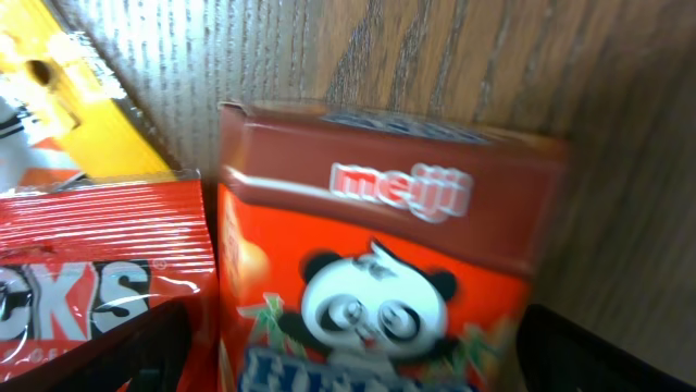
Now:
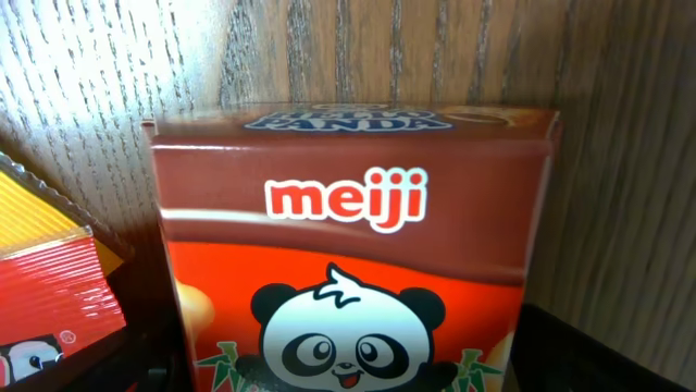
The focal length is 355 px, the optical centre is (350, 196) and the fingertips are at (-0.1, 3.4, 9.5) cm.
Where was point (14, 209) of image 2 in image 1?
[125, 147]
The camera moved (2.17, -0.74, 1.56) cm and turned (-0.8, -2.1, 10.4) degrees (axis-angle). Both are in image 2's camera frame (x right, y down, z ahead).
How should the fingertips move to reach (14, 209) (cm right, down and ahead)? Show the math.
Same point in image 1: (125, 147)
Lens distortion: small
Without the rotation = (125, 147) rotated by (0.8, 2.1, -10.4) degrees = (137, 183)
Shift in x = 137 - 14 = 123 px
Pixels from centre = 137 - 350 = -213 px
Depth = (focal length · move right - pixels from centre · move ahead) / shift = (355 · 2.17 - (-213) · 1.56) / 123 = (770.35 - (-332.28)) / 123 = 1102.63 / 123 = 9.0 cm
Right of the camera = (x - centre x) · depth / focal length = (14 - 350) · 9.0 / 355 = -8.5 cm
Down from the camera = (y - centre y) · depth / focal length = (209 - 196) · 9.0 / 355 = 0.3 cm
Offset = (right, down, depth) - fingertips = (-8.5, 0.3, 9.0) - (-0.1, 3.4, 9.5) = (-8.4, -3.1, -0.5) cm
Would the fingertips close on that exact spot? no
